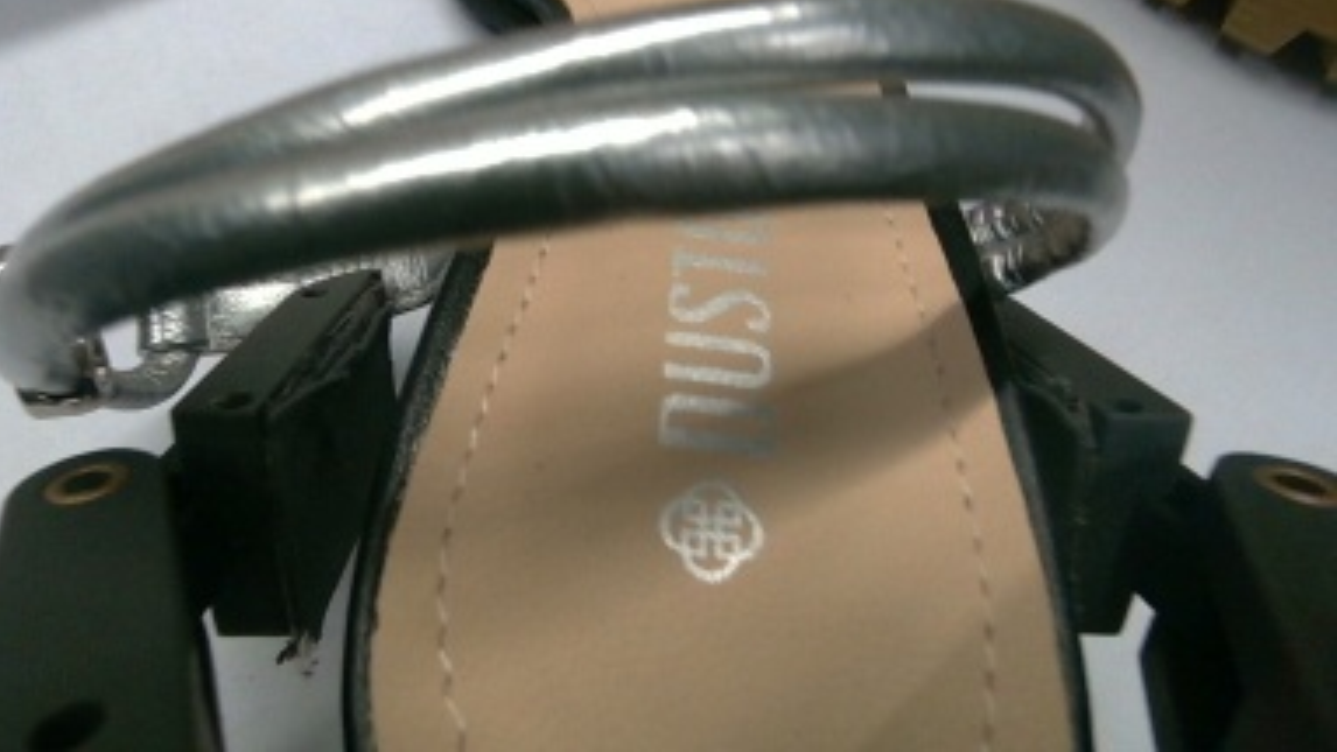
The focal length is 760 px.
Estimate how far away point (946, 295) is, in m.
0.069
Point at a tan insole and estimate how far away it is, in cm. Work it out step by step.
Position in the image: (712, 564)
Edges: (411, 479), (1016, 479)
Size in pixels = 1016 - 411 = 605 px
True size ~ 4.8 cm
Distance from the camera = focal length * true size / size in pixels = 760 * 4.8 / 605 = 6.0 cm
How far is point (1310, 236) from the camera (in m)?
0.137
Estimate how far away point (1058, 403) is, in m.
0.069
